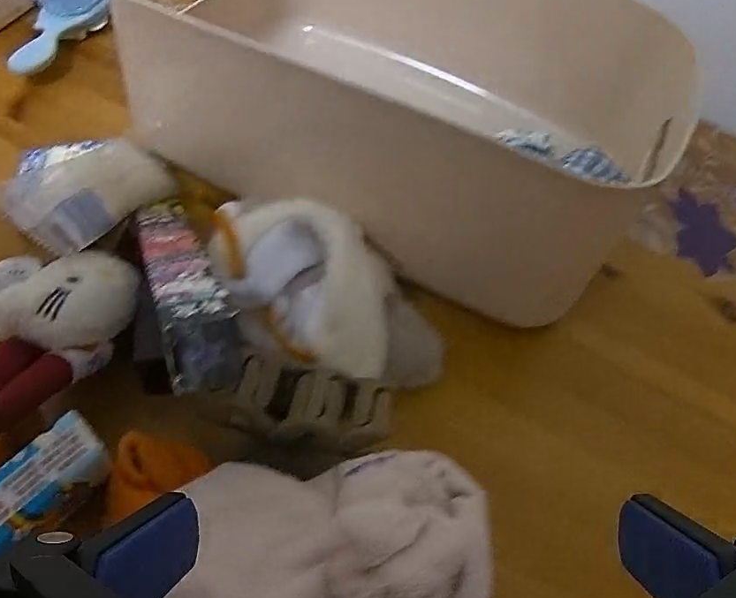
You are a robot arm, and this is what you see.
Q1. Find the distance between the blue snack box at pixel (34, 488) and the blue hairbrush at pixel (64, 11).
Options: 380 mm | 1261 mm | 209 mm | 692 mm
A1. 380 mm

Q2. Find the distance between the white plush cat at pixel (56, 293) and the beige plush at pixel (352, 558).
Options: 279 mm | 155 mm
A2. 155 mm

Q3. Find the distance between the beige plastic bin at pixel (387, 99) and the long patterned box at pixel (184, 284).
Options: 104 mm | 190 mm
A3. 104 mm

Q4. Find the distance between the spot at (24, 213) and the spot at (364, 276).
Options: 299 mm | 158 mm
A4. 158 mm

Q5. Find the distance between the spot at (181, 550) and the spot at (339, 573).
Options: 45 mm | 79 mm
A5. 79 mm

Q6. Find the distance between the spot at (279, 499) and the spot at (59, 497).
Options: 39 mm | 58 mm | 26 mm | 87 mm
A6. 87 mm

